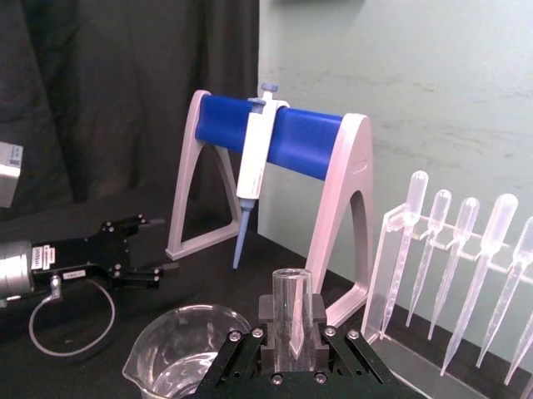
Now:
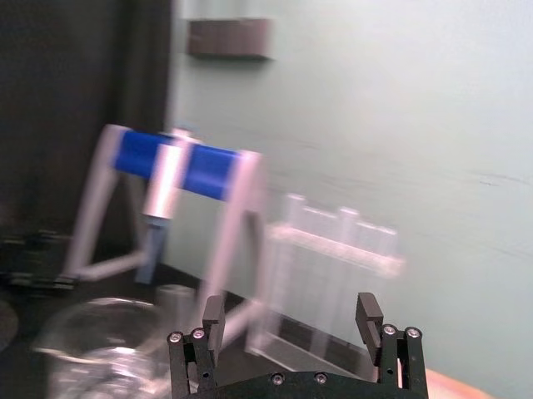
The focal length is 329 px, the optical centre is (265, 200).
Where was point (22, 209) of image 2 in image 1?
[126, 178]
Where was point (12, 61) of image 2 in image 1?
[99, 32]
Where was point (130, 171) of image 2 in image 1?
[216, 143]
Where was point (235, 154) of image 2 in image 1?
[331, 118]
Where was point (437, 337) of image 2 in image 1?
out of view
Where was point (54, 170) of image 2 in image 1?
[149, 139]
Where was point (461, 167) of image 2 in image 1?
out of view
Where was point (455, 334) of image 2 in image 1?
out of view
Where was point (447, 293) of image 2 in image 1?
out of view
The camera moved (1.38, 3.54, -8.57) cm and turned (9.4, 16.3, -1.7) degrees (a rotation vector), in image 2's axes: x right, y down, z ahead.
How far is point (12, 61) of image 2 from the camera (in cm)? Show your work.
In image 1: (99, 32)
Lens distortion: small
Without the rotation = (99, 32) rotated by (-9.4, -16.3, 1.7) degrees = (-17, 62)
Shift in x = -17 − 12 = -29 px
Pixels from centre = -17 − 265 = -282 px
Depth = (focal length × move right − pixels from centre × move ahead) ÷ shift = (329 × 1.38 − (-282) × (-8.57)) ÷ (-29) = (454.02 − 2416.74) ÷ (-29) = -1962.72 ÷ (-29) = 67.7 cm
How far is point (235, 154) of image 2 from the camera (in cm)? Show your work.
In image 1: (331, 118)
Lens distortion: small
Without the rotation = (331, 118) rotated by (-9.4, -16.3, 1.7) degrees = (237, 175)
Shift in y = 175 − 154 = 21 px
Pixels from centre = 175 − 200 = -25 px
Depth = (focal length × move down − pixels from centre × move ahead) ÷ shift = (329 × 3.54 − (-25) × (-8.57)) ÷ 21 = (1164.66 − 214.25) ÷ 21 = 950.41 ÷ 21 = 45.3 cm
